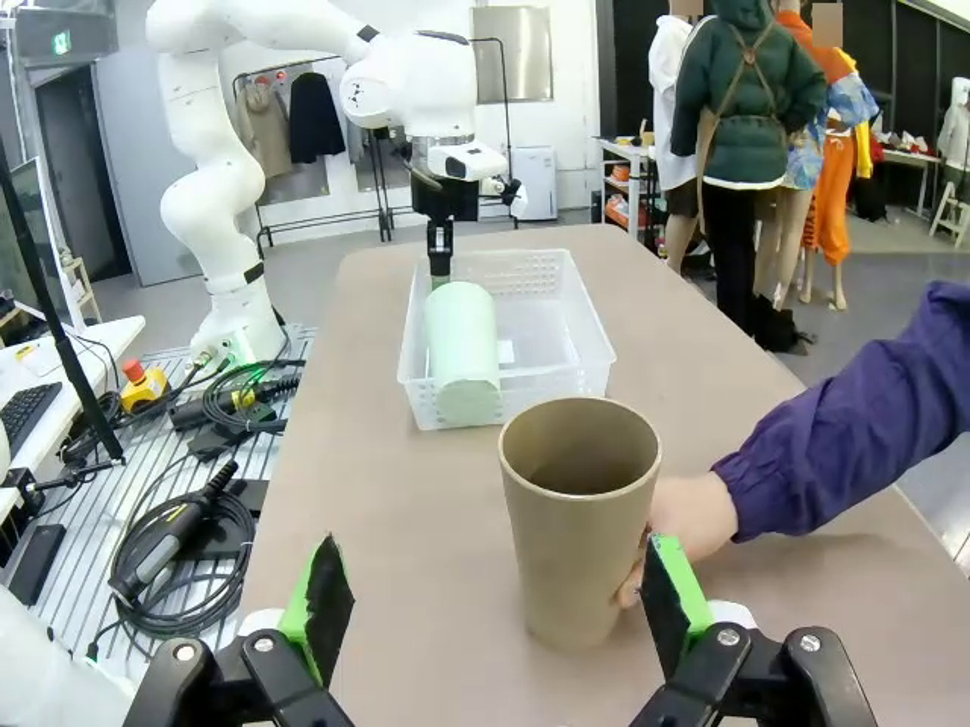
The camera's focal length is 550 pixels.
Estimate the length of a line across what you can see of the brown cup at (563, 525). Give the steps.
True size ≈ 7.4 cm
Endpoints: (513, 533), (648, 513)
Size in pixels = √((648 − 513)² + (533 − 513)²) = 136 px
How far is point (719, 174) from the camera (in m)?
1.732
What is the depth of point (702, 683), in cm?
8.2
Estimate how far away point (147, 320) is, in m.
3.132
